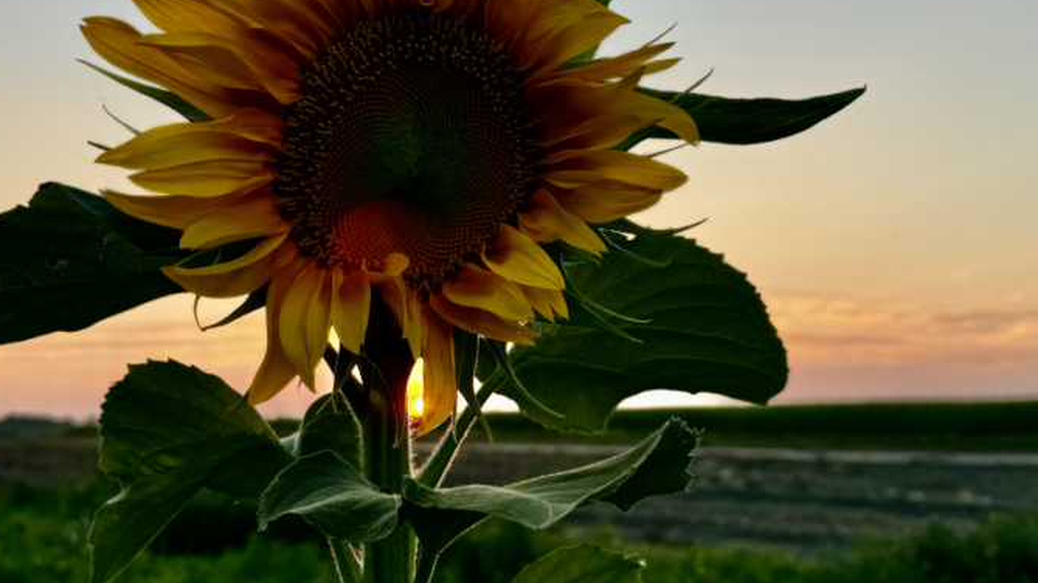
> Estimate how far from the lens the sunflower stem @ (387, 476) is. Use a full sentence.
The depth at the sunflower stem @ (387, 476) is 58.7 centimeters.
> How much jaw opening does the flower disc @ (408, 149) require? Use a full sentence.
The span of the flower disc @ (408, 149) from edge to edge is 10.2 centimeters.
> Please estimate how far the green leaf @ (0, 282) lies from the sunflower stem @ (387, 476). Use a full sentence.
Measured point to point, the green leaf @ (0, 282) and the sunflower stem @ (387, 476) are 15.9 centimeters apart.
